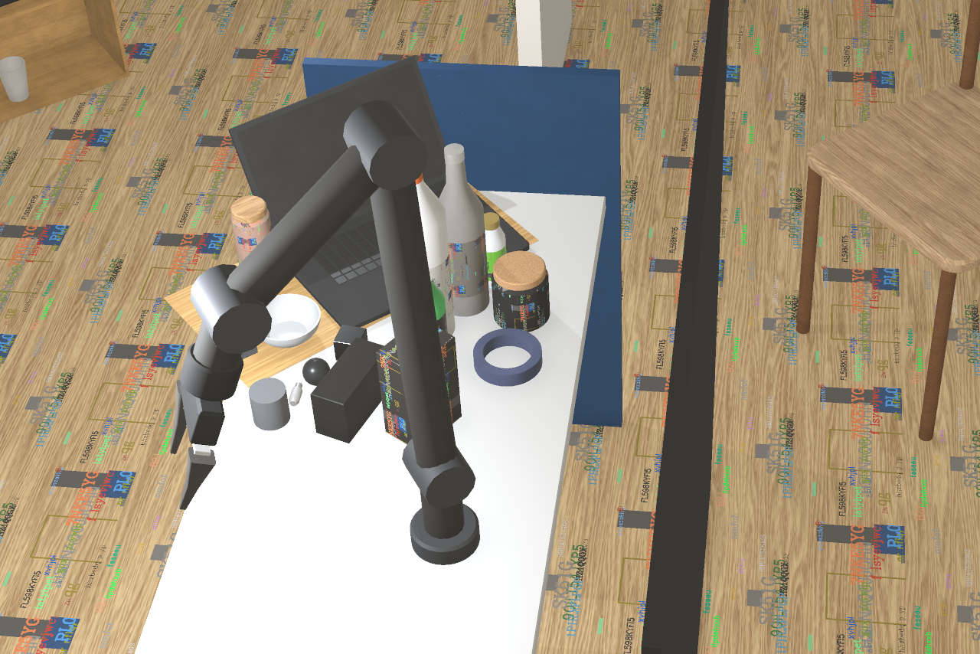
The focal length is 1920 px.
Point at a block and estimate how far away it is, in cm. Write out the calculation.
Position in the image: (347, 392)
Endpoints: (318, 433), (376, 357)
Span in pixels = sqrt((376 - 318)**2 + (433 - 357)**2) = 96 px
Physical span ~ 14.1 cm
Depth = focal length * physical span / span in pixels = 1920 * 14.1 / 96 = 282.0 cm
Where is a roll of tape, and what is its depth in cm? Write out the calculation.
Position in the image: (512, 373)
Endpoints: (473, 357), (541, 357)
Span in pixels = 541 - 473 = 68 px
Physical span ~ 10.4 cm
Depth = focal length * physical span / span in pixels = 1920 * 10.4 / 68 = 293.6 cm
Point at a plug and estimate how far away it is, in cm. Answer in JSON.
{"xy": [295, 394], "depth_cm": 290.4}
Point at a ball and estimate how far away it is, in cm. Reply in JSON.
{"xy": [315, 371], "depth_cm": 291.0}
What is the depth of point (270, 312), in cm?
304.2
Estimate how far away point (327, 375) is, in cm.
283.6
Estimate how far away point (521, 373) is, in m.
2.905
